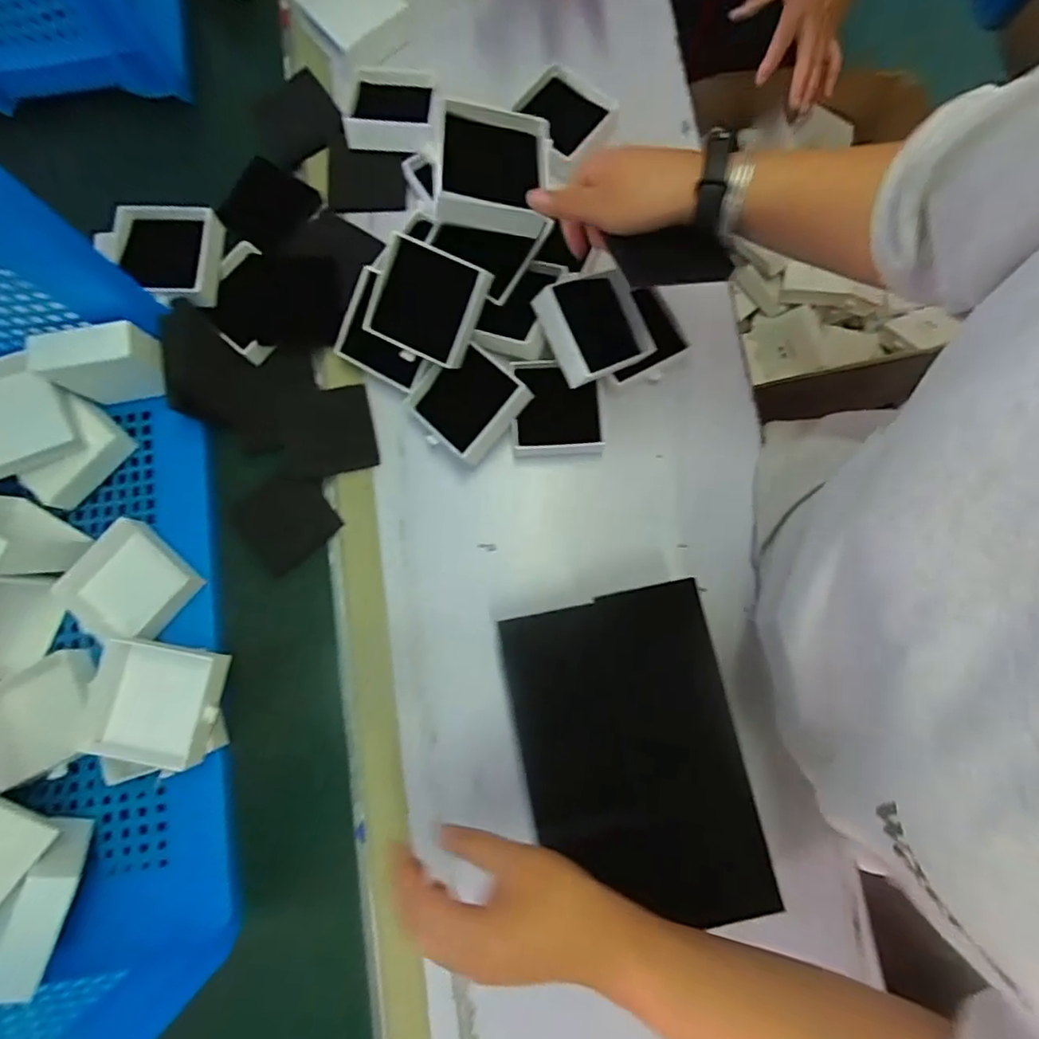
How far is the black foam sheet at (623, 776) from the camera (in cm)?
43.8
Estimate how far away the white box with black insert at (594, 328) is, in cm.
52.7
